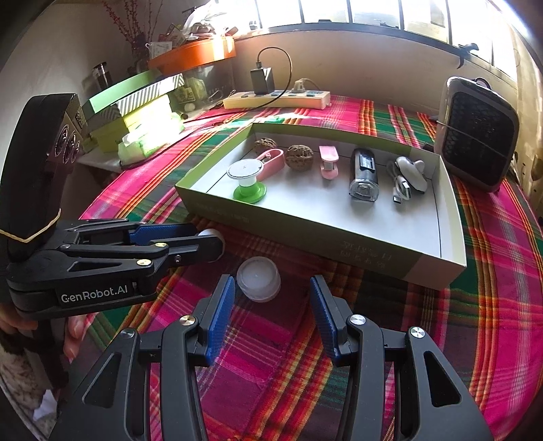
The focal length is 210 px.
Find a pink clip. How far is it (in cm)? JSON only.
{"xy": [329, 153], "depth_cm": 19.7}
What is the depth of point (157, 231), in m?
0.152
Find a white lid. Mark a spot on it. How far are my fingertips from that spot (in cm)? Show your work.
Where the fingertips would meet: at (271, 285), depth: about 12.9 cm
White lid: at (259, 279), depth: about 12.9 cm
Ahead = object depth - fingertip depth = 12.9 - 12.9 = 0.0 cm
Right of the fingertips: about -0.8 cm
Down from the fingertips: about -0.4 cm
Total distance = sqrt(ahead^2 + right^2 + down^2) = sqrt(0.0^2 + (-0.8)^2 + (-0.4)^2) = 0.9 cm
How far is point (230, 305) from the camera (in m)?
0.107
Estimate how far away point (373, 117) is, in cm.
32.8
